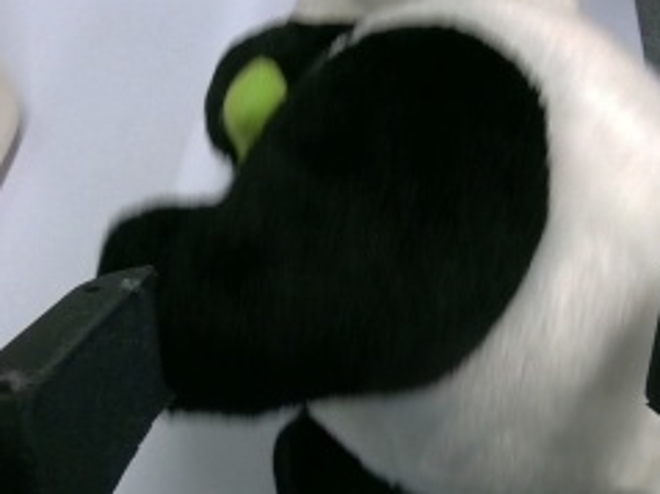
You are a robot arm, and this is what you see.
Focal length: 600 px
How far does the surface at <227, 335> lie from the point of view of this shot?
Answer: 0.103 meters.
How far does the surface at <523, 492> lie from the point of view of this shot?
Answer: 0.111 meters.
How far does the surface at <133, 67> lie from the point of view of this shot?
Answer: 0.321 meters.
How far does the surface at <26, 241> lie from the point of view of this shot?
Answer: 0.274 meters.
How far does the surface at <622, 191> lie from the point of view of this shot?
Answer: 0.107 meters.
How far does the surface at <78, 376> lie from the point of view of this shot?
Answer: 0.070 meters.
